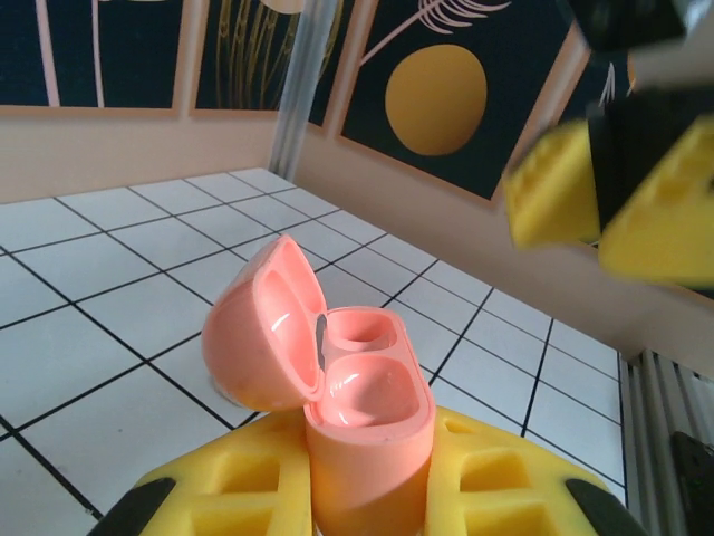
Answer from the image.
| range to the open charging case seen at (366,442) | 63 millimeters |
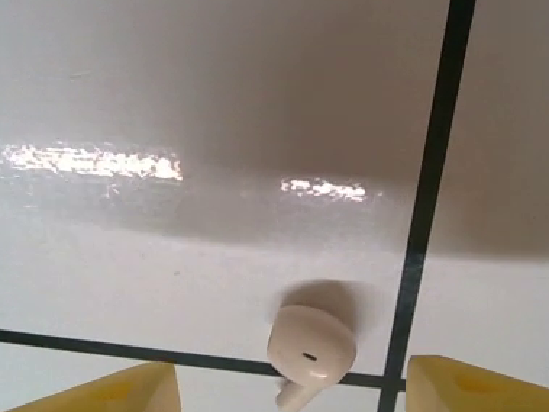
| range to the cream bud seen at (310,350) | 120 millimeters |
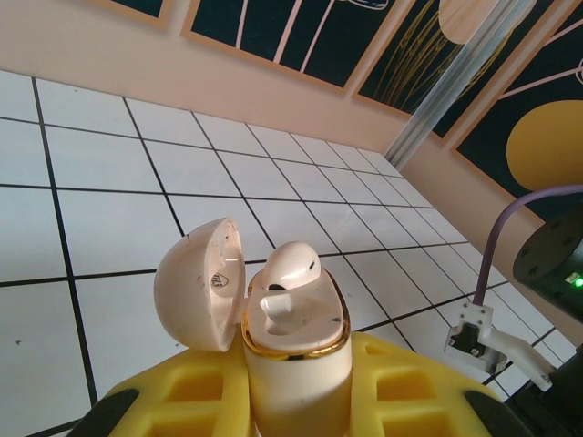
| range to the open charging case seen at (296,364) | 62 millimeters |
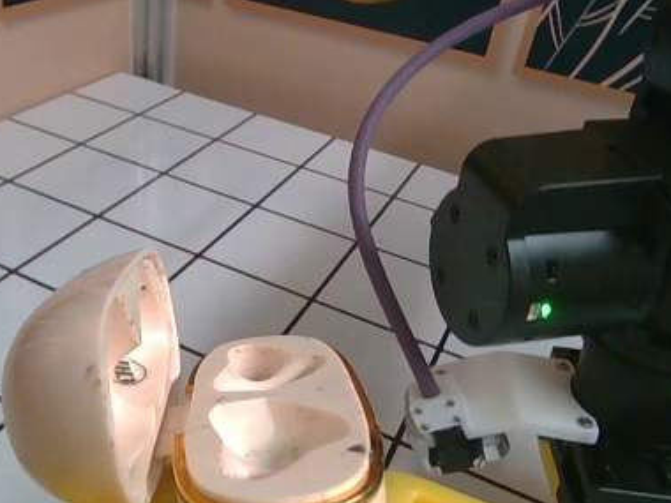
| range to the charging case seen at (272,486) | 66 millimeters |
